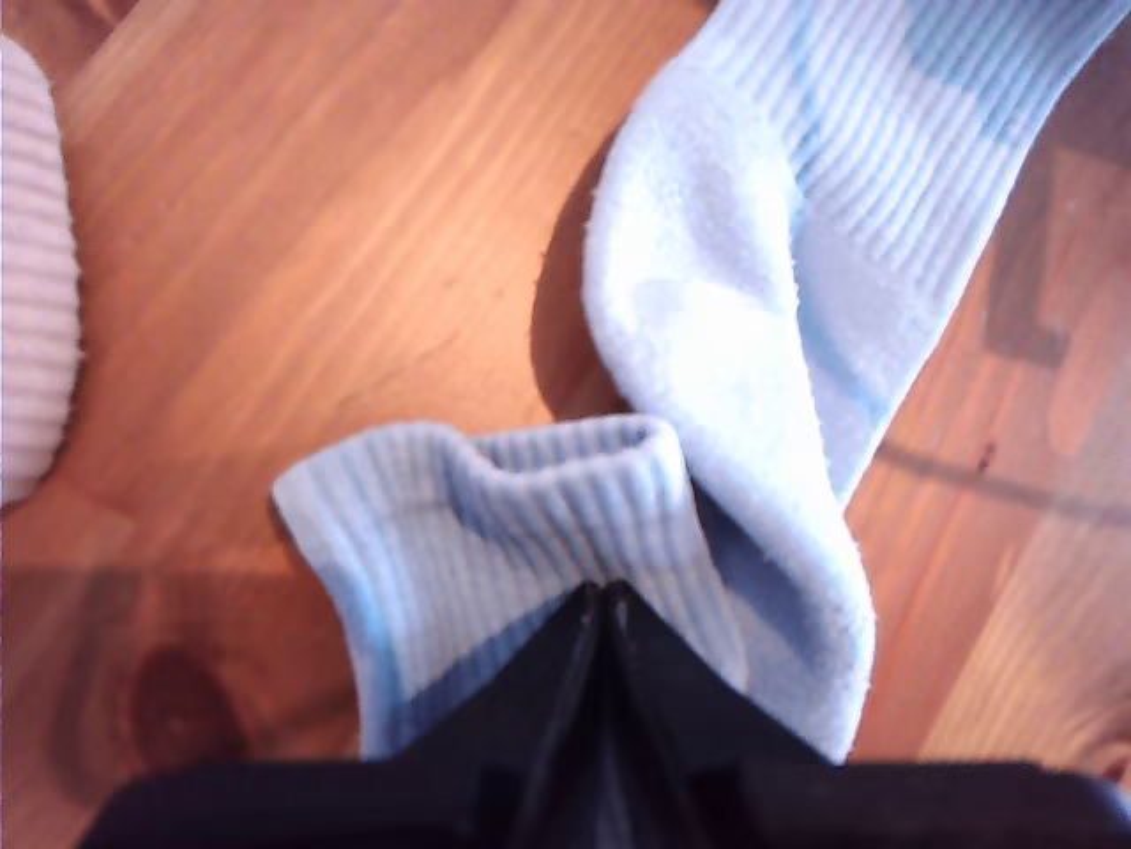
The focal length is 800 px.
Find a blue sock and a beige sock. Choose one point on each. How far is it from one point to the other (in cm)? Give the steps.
Blue sock: pixel (515, 533), depth: about 12.0 cm
Beige sock: pixel (32, 285), depth: about 11.1 cm
Difference in the image plane: about 7.5 cm
Depth difference = 12.0 - 11.1 = 0.9 cm
Straight-line distance = sqrt(difference in the image plane^2 + depth difference^2) = sqrt(7.5^2 + 0.9^2) = 7.6 cm
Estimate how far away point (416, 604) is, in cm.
11.9
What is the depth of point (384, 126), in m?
0.134
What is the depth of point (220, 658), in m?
0.125
